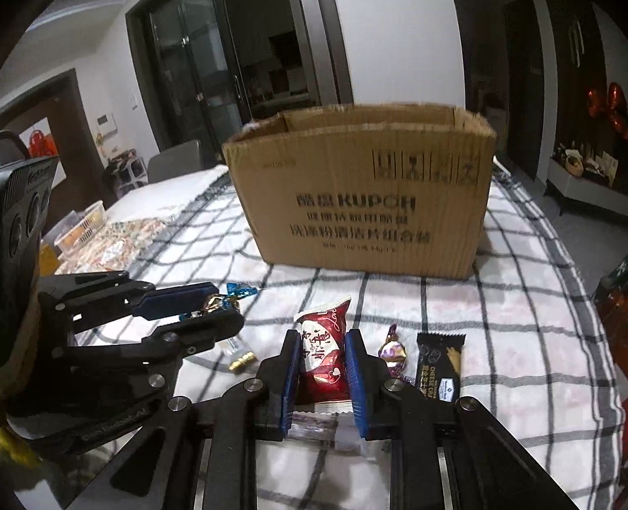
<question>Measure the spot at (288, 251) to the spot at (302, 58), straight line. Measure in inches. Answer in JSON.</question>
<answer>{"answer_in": 62.3}</answer>
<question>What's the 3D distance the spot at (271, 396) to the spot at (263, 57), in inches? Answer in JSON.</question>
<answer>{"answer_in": 161.2}</answer>
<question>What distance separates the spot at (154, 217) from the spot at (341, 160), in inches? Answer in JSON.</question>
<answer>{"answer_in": 22.8}</answer>
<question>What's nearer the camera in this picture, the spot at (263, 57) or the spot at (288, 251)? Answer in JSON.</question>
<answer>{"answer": "spot at (288, 251)"}</answer>
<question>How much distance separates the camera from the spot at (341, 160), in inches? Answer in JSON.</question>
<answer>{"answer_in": 7.3}</answer>
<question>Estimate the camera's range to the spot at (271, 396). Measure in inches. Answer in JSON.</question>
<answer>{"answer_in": 2.9}</answer>
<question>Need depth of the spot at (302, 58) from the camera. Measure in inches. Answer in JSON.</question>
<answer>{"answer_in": 49.3}</answer>
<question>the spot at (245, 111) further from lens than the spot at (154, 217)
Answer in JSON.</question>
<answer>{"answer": true}</answer>
